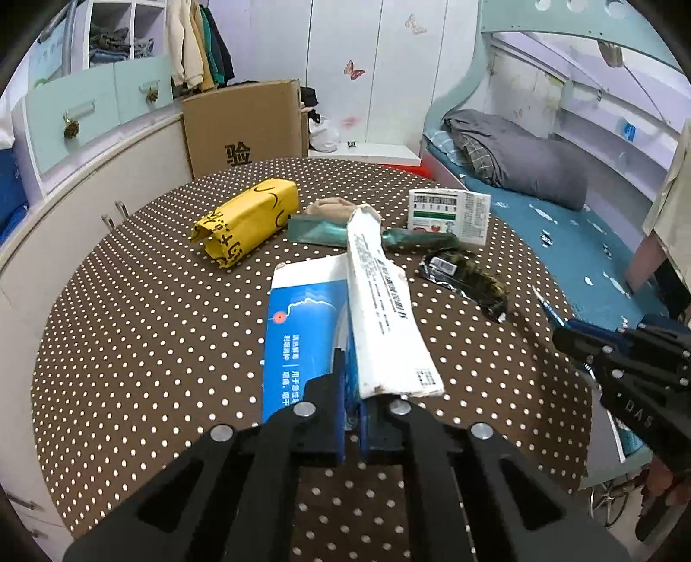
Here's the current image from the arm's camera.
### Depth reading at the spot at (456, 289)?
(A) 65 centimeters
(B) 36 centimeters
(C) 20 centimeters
C

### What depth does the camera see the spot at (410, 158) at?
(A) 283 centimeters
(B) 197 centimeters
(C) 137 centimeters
C

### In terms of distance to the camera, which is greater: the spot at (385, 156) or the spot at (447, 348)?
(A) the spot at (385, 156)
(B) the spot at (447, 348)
A

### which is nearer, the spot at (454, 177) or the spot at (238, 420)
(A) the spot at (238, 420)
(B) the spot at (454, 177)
A

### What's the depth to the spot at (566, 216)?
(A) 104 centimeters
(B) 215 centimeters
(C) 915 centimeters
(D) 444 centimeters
A

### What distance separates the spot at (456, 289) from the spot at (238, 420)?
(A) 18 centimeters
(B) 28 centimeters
A

